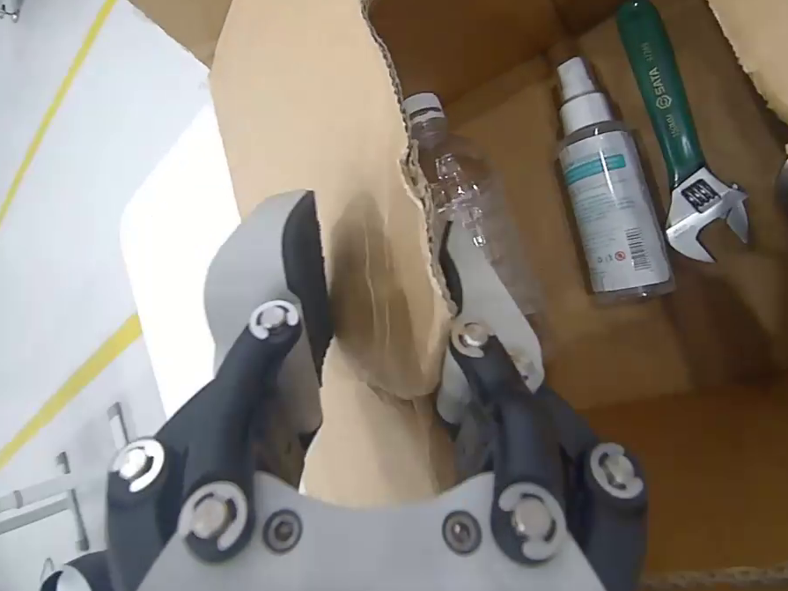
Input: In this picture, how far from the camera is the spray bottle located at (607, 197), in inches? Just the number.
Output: 8.6
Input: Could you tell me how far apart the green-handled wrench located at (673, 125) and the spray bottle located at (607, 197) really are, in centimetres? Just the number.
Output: 5.3
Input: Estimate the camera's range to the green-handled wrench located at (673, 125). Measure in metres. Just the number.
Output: 0.218
